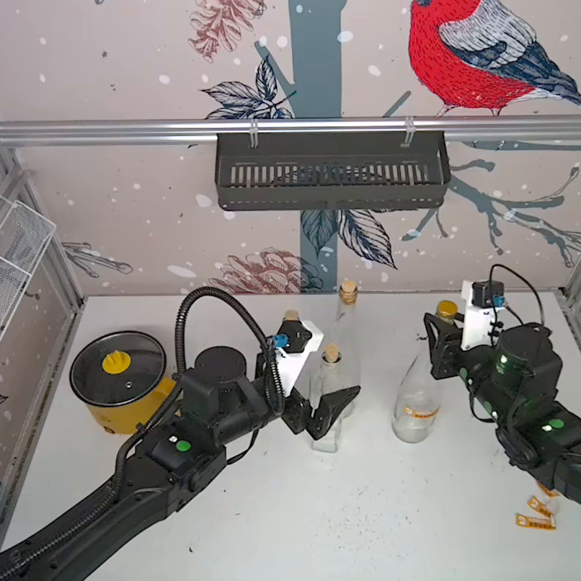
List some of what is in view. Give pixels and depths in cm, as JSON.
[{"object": "square glass bottle with cork", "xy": [292, 325], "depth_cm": 60.8}, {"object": "black hanging wire shelf", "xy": [251, 176], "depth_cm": 94.9}, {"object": "yellow pot with glass lid", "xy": [121, 380], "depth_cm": 92.4}]
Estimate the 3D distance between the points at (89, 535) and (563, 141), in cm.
102.6
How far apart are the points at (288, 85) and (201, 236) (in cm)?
37.4
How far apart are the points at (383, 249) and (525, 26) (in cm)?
49.1
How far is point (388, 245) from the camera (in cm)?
118.8
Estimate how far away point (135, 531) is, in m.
0.52
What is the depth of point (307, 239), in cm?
116.9
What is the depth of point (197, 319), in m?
0.54
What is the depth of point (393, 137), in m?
0.93
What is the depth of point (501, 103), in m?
0.94
